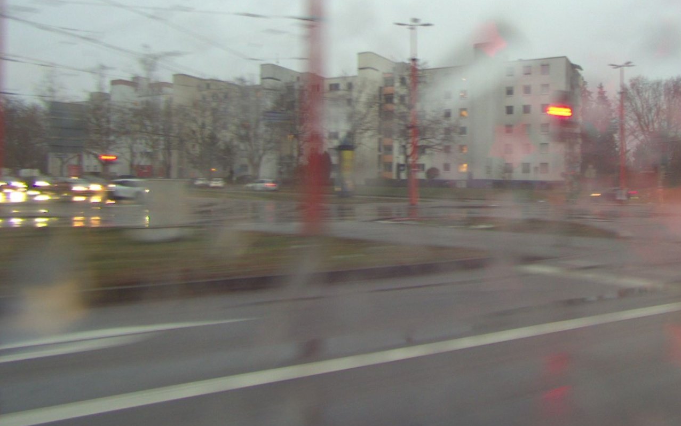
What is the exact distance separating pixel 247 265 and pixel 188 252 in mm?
2336

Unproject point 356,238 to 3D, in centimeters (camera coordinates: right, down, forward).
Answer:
(41, 57, 1237)

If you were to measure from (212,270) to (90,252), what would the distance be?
386 cm

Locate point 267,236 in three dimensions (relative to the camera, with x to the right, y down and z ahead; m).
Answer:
(-1.75, 0.54, 13.36)

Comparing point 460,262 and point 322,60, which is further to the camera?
point 322,60

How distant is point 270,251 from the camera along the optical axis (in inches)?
374

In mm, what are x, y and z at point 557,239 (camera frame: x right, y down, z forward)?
(5073, 613, 11834)

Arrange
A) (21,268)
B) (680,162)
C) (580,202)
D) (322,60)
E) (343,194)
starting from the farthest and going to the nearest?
(680,162) → (343,194) → (322,60) → (580,202) → (21,268)

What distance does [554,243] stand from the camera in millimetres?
11822

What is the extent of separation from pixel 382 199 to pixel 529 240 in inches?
1131

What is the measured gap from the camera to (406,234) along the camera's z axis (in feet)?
46.0

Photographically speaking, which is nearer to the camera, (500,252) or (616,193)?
(500,252)

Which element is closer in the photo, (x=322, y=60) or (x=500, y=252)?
(x=500, y=252)

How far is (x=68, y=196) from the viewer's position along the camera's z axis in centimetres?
3702

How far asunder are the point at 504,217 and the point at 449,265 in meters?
9.99

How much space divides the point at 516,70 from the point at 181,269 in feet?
249

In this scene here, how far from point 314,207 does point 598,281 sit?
7.47 m

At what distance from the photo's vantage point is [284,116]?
734 inches

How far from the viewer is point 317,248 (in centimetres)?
988

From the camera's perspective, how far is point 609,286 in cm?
699

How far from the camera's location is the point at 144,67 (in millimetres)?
52208

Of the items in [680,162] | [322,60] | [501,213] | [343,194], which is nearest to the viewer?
[322,60]

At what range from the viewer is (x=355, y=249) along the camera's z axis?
987 centimetres
